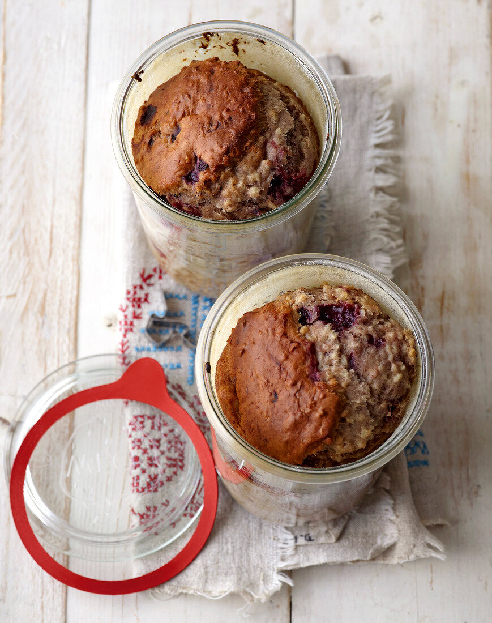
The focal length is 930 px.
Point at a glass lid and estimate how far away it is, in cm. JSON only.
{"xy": [107, 465], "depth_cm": 48.6}
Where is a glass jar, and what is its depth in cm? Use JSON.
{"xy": [210, 238], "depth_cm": 43.6}
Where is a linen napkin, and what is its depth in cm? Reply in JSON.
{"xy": [334, 231], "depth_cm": 50.2}
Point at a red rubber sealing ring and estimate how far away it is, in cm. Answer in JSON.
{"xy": [128, 389], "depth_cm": 48.3}
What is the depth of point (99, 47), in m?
0.53
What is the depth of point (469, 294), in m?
0.50
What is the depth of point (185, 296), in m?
0.50
